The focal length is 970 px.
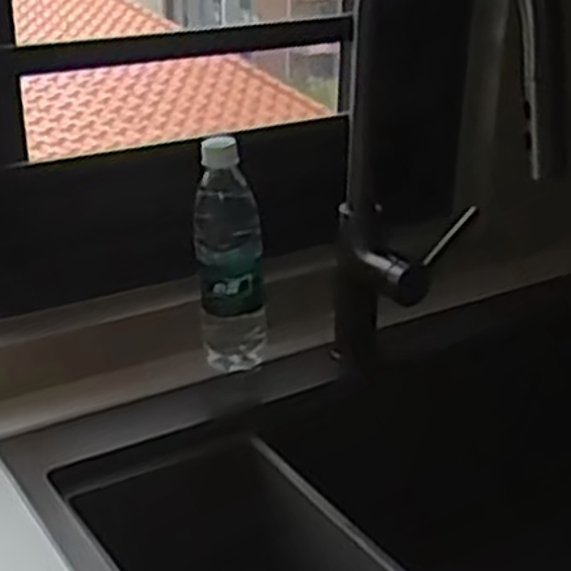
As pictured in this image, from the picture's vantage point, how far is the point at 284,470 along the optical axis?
83.0 centimetres

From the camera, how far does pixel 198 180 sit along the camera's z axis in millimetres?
866

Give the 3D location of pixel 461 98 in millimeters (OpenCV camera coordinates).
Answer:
(189, -200, 1060)

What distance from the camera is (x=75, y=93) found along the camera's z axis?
3.612 feet

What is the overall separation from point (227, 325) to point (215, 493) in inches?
6.33

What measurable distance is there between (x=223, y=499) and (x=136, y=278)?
22.0 cm

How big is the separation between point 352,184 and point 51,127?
354mm

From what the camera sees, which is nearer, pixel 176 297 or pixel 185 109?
pixel 176 297

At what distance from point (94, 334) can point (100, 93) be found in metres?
0.344

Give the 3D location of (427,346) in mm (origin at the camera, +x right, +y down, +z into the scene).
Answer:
(159, 69, 1095)

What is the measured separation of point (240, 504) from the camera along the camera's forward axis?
2.832 ft

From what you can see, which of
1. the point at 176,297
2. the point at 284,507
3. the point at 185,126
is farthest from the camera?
the point at 185,126

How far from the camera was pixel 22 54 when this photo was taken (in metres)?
0.865

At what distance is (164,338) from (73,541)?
0.842ft

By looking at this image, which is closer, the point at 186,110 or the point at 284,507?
the point at 284,507

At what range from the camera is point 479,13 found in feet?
3.304

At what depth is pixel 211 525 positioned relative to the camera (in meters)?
0.867

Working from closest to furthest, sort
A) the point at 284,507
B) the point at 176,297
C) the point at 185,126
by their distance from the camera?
the point at 284,507, the point at 176,297, the point at 185,126

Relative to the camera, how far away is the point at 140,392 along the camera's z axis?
0.921 metres

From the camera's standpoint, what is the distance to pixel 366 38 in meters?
0.817

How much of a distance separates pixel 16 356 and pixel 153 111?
33.6 centimetres

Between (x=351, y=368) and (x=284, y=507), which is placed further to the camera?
(x=351, y=368)

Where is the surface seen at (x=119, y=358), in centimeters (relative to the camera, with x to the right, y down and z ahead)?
(-15.6, 6.9, 90.9)
